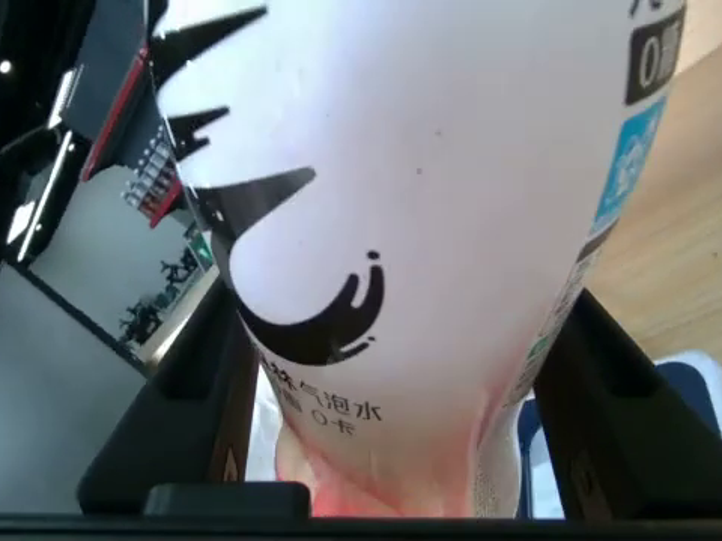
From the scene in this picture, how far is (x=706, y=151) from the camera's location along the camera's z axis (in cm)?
33.8

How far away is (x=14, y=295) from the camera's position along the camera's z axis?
1.924ft

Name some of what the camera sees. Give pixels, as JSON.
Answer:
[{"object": "bottle", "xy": [432, 226]}]

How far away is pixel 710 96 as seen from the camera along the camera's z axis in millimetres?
368

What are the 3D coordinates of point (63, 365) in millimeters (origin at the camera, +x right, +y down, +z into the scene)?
(-387, 124, 632)

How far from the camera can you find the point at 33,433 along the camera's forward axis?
0.737 meters

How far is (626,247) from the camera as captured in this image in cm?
34.5

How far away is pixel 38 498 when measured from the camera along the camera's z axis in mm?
843

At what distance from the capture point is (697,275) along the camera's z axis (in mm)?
286

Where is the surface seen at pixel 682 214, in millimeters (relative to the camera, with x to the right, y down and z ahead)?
(210, -37, 323)

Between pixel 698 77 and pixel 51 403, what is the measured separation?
835 millimetres

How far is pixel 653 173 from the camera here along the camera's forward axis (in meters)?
0.367

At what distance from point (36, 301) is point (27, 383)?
0.167 metres

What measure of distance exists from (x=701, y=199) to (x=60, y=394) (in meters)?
0.749

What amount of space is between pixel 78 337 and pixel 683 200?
63.3 cm
